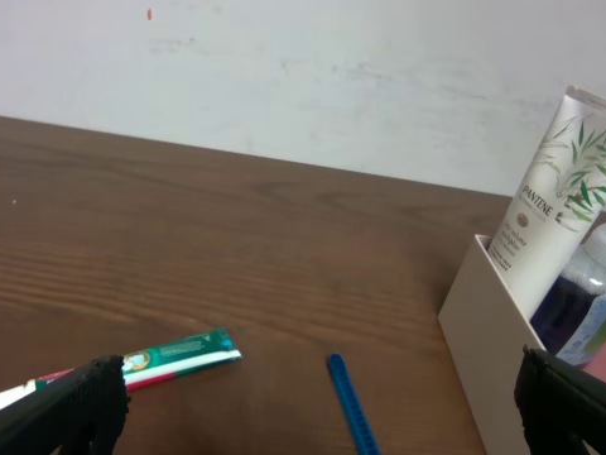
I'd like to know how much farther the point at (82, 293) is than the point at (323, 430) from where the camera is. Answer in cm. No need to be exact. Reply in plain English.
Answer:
From the camera, the point at (82, 293) is more distant than the point at (323, 430) by 7 centimetres.
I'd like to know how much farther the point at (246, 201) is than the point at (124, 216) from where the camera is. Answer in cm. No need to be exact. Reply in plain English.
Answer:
From the camera, the point at (246, 201) is more distant than the point at (124, 216) by 7 centimetres.
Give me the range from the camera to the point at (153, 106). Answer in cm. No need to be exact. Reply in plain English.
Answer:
Seen from the camera, the point at (153, 106) lies at a depth of 57 centimetres.
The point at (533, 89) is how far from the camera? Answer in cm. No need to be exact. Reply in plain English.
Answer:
Relative to the camera, the point at (533, 89) sits at a depth of 55 centimetres.
